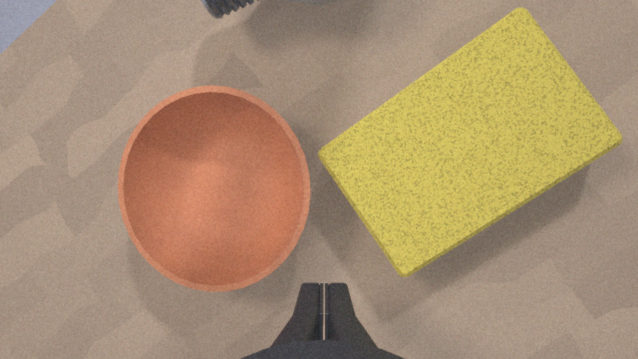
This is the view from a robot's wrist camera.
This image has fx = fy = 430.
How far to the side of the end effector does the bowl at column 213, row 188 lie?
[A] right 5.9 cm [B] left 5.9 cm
[B] left 5.9 cm
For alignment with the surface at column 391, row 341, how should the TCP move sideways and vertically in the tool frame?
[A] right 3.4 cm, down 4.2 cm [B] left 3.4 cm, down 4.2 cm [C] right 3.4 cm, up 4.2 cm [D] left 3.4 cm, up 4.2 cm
[A] right 3.4 cm, down 4.2 cm
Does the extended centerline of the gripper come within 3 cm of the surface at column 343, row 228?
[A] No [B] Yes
[B] Yes
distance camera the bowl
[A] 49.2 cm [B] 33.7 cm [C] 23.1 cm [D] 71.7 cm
[C] 23.1 cm
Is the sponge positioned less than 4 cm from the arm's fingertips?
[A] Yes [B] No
[B] No
